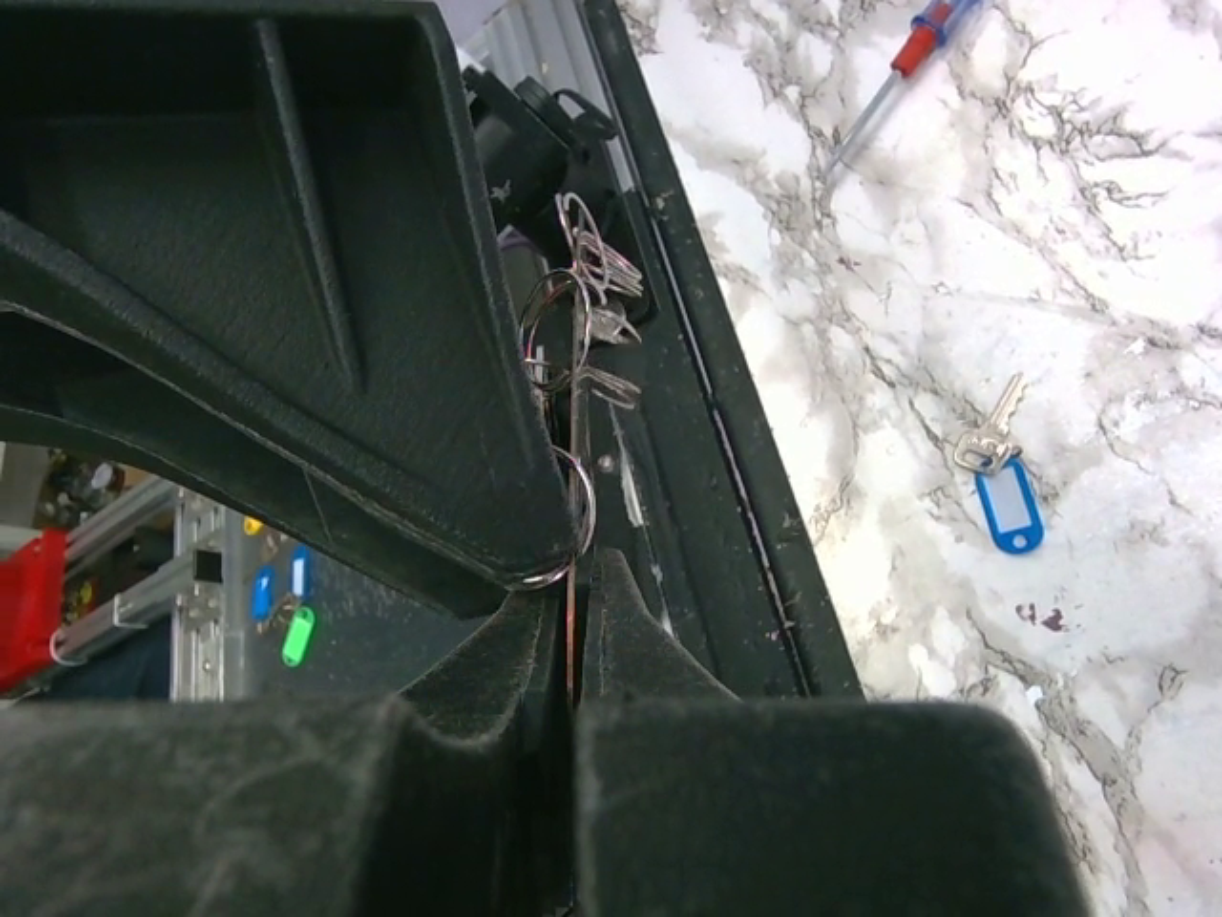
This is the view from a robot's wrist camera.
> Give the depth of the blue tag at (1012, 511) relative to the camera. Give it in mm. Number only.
353
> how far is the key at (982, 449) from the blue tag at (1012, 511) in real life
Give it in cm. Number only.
3.4
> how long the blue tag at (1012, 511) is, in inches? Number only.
1.6
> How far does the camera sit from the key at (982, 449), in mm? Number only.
368
